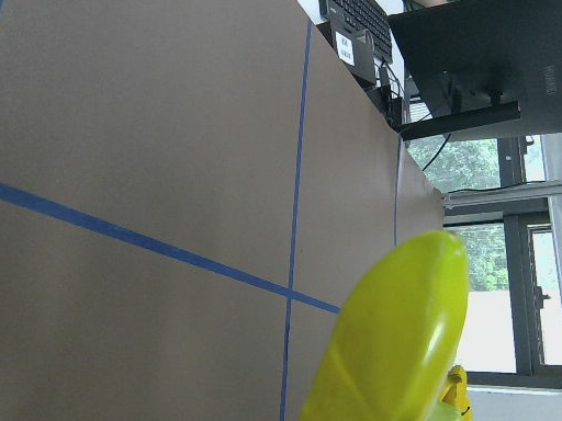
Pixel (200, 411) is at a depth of 0.45 m.
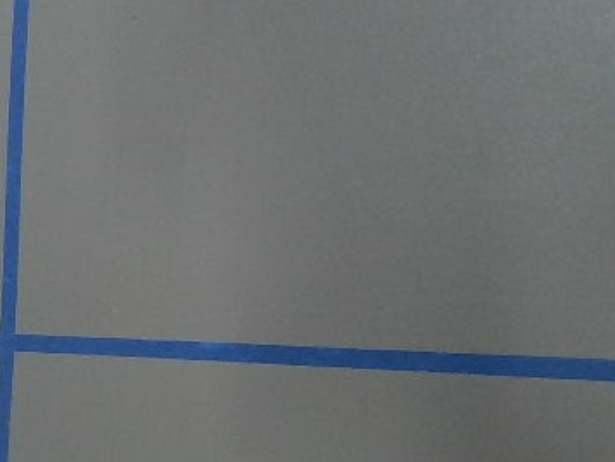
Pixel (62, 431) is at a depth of 0.43 m.
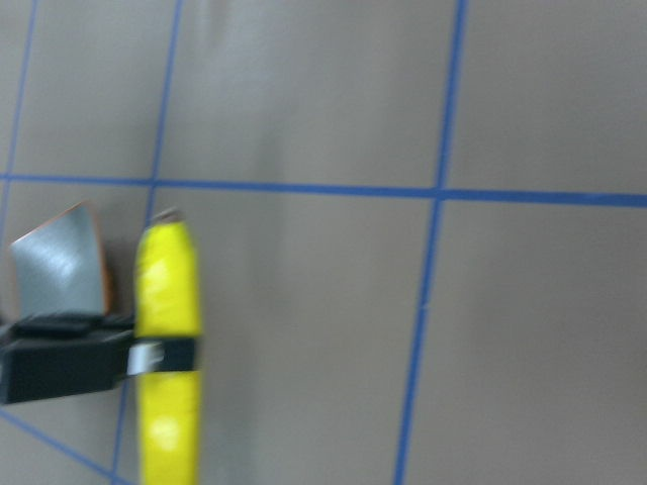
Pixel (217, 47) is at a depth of 0.59 m.
